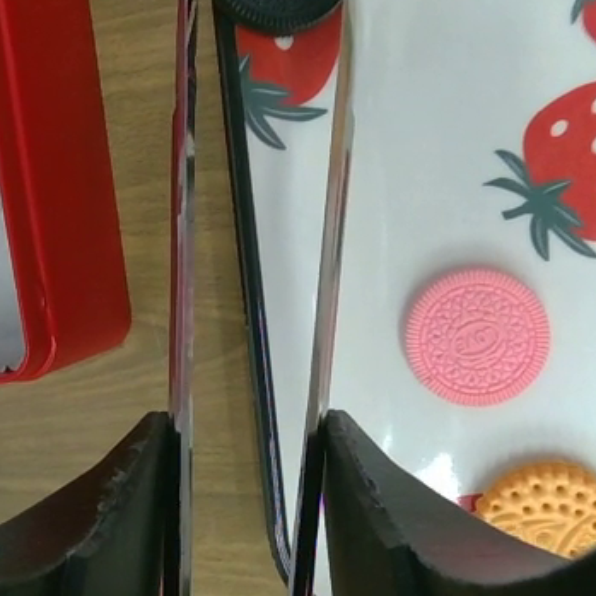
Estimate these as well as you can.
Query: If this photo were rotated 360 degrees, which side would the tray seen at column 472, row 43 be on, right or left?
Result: right
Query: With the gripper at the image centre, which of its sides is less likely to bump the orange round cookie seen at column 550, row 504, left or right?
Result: left
